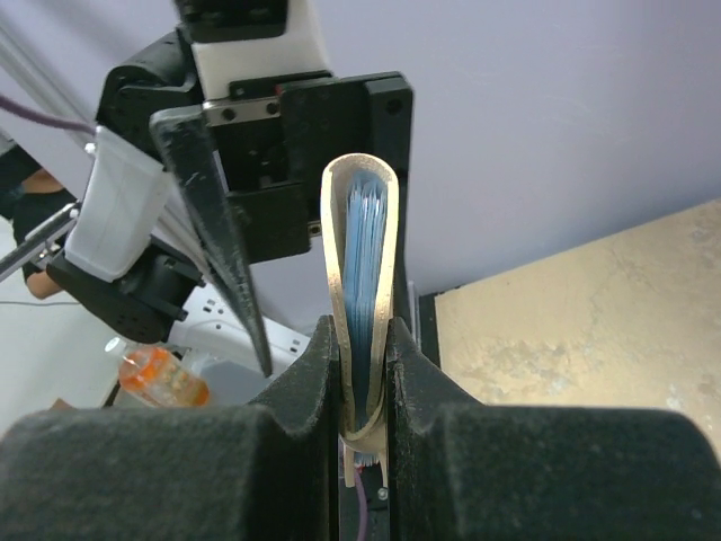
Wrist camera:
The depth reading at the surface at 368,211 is 0.14 m.
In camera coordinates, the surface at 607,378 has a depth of 0.52 m.
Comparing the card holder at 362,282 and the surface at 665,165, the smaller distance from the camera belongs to the card holder at 362,282.
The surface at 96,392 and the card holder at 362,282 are 3.17 m apart.
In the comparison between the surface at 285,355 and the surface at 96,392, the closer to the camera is the surface at 285,355.
